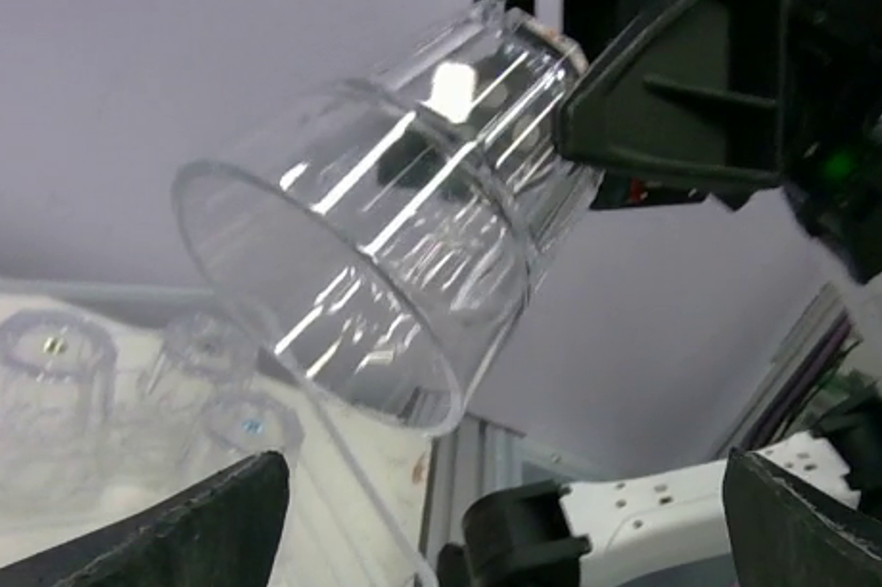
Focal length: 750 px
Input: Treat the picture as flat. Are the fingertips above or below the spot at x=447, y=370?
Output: Below.
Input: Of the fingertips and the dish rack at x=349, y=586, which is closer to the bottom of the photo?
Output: The dish rack at x=349, y=586.
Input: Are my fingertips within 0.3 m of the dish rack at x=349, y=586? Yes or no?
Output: No.
